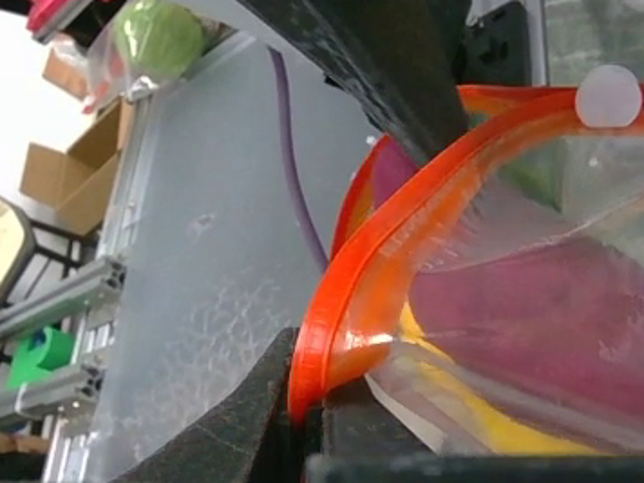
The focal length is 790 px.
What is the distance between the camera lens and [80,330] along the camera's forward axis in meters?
0.86

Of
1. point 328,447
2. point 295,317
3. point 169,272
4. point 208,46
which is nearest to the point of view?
point 328,447

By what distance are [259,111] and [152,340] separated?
245 mm

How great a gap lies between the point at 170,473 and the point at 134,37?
848 millimetres

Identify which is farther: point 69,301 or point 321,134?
point 69,301

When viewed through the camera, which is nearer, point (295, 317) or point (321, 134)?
point (295, 317)

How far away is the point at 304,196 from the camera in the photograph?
2.169 ft

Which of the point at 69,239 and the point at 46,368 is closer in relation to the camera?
the point at 46,368

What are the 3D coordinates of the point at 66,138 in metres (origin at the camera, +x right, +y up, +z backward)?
(-0.985, 0.397, -3.048)

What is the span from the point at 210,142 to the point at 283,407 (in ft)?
2.44

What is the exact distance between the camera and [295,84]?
748 mm

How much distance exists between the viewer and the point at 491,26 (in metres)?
0.56

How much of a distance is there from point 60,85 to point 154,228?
248.6 cm

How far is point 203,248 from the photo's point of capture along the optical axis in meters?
0.75

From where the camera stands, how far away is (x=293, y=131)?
717 millimetres

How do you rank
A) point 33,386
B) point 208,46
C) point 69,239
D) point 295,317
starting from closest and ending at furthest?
point 295,317, point 33,386, point 208,46, point 69,239

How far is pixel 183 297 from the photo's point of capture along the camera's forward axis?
0.74m

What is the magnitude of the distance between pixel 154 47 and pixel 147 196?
0.16m

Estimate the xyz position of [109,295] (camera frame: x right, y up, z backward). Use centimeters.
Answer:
(-22.7, -5.8, -84.5)

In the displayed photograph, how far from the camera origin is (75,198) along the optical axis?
276.1cm

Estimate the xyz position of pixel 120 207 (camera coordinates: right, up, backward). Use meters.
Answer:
(-0.237, 0.040, -0.928)

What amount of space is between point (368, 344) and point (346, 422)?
20mm

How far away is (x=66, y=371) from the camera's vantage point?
81.3 centimetres
